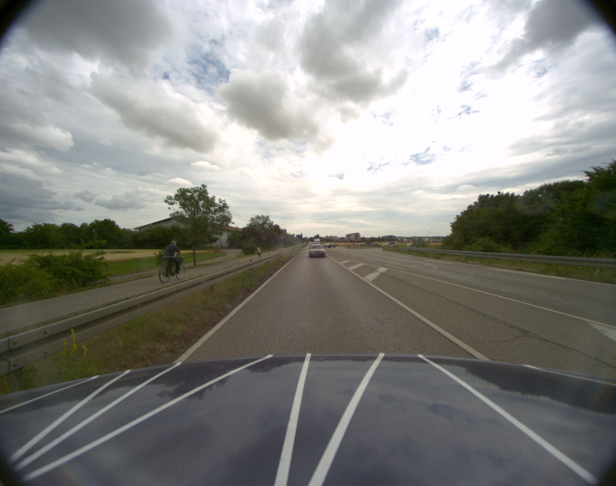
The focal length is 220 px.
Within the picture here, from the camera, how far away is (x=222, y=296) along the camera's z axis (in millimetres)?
6006

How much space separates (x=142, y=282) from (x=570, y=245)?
82.7 feet

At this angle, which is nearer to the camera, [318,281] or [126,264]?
[318,281]

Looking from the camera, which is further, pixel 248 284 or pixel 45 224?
pixel 45 224

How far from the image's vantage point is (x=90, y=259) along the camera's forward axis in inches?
377

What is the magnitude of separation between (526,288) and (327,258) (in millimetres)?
15820

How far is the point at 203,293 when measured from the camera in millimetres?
5251

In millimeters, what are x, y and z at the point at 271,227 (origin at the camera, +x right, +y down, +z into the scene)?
(-8938, -4141, 51144)

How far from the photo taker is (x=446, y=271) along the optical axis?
11.0 m

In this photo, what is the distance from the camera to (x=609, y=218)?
1110 cm

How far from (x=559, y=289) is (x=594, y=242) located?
9.13m

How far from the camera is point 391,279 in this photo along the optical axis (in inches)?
363

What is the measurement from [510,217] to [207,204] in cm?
3033

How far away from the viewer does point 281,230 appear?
75.8m

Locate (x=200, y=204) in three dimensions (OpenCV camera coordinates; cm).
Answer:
(-853, -319, 1700)

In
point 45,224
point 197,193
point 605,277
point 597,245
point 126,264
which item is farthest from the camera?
point 45,224

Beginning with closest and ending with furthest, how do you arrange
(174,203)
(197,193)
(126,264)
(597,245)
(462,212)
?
(597,245), (174,203), (197,193), (126,264), (462,212)

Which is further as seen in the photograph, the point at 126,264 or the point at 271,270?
the point at 126,264

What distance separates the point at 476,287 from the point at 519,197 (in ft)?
123

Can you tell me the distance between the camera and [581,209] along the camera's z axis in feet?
41.7

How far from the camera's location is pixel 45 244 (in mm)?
53199

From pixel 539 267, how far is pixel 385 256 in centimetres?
1381

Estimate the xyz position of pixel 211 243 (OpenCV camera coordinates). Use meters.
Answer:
(-25.38, -0.50, 56.23)
